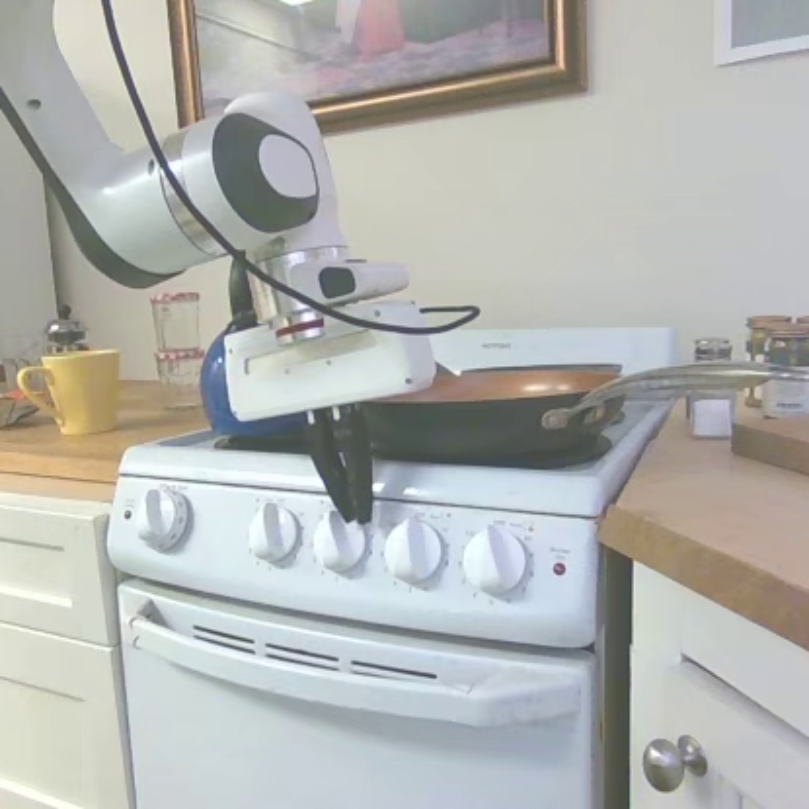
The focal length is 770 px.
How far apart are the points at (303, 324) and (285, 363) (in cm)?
4.8
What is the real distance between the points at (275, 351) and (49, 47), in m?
0.276
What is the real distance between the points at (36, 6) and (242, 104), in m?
0.159
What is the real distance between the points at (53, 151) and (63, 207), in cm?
4.2
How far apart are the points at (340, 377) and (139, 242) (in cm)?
18.2
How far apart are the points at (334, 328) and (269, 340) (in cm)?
7.1
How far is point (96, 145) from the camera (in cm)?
56.3
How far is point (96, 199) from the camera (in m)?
0.552
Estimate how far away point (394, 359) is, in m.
0.581
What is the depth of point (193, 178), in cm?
51.7
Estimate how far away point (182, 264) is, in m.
0.570
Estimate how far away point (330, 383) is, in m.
0.621
